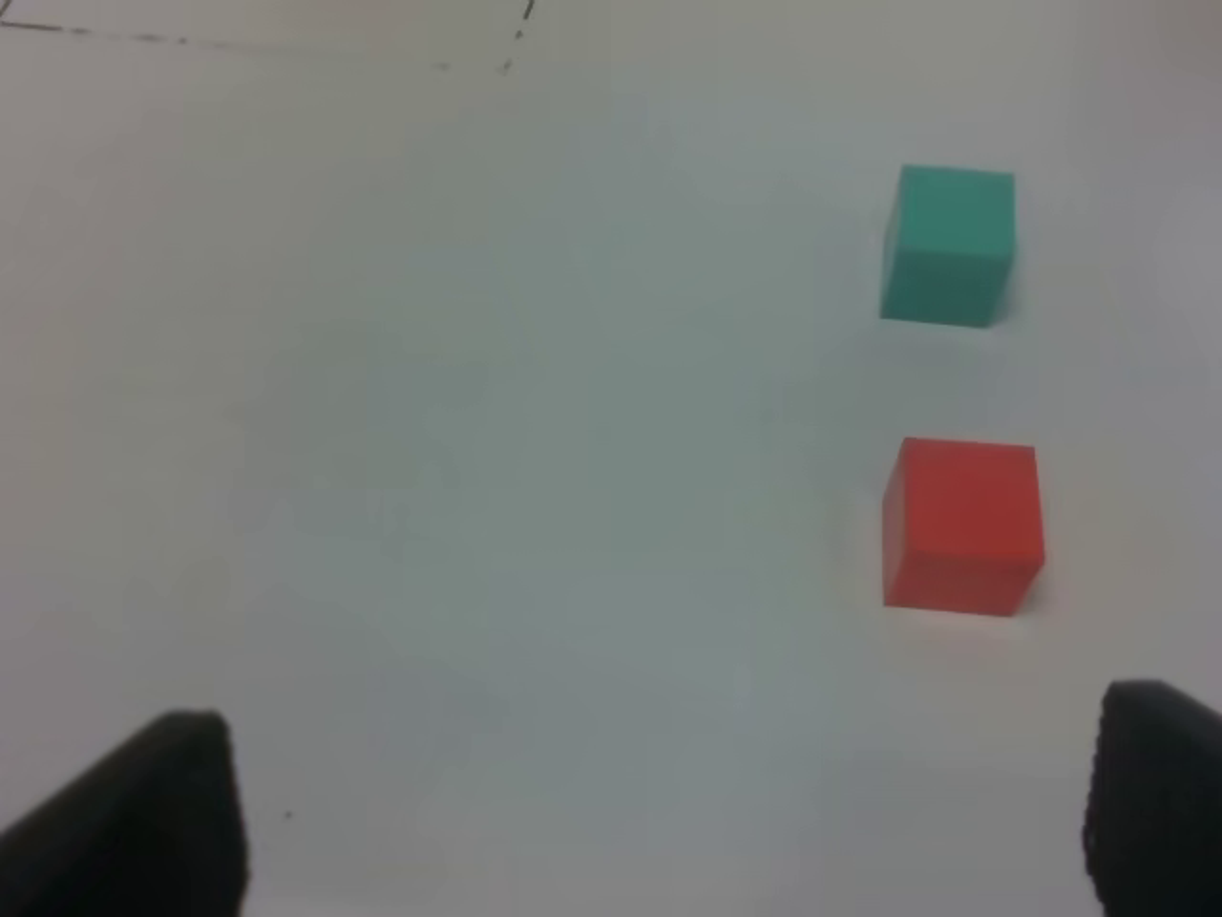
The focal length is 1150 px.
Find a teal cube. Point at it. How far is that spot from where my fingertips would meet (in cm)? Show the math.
Where the fingertips would meet: at (651, 760), depth ≈ 12.0 cm
Teal cube: at (951, 234), depth ≈ 39.7 cm
Forward = object depth - fingertip depth = 39.7 - 12.0 = 27.7 cm
Right of the fingertips ≈ 11.4 cm
Down from the fingertips ≈ -11.0 cm
Straight-line distance = √(forward² + right² + down²) = √(27.7² + 11.4² + (-11.0)²) = 31.9 cm
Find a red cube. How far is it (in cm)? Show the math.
Pixel: (961, 505)
Opposite edges: (958, 610), (969, 442)
Span in the image = √((969 - 958)² + (610 - 442)²) = 168 px
True span ≈ 5.1 cm
Depth = focal length × true span / span in the image = 1150 × 5.1 / 168 = 34.9 cm
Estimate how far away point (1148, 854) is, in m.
0.108
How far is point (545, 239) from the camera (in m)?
0.443
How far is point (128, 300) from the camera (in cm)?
43.1
